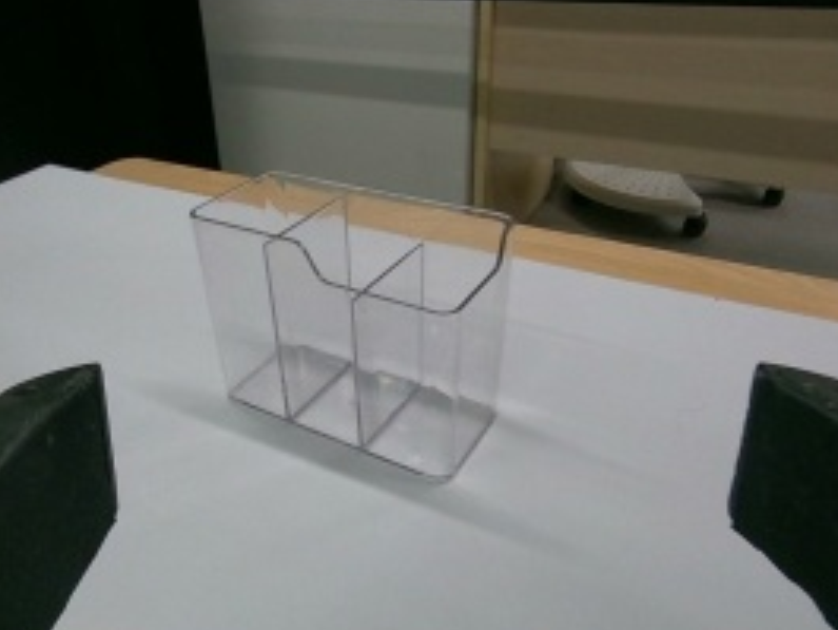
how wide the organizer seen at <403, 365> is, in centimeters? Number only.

13.2

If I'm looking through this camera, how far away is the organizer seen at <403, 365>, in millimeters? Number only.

268

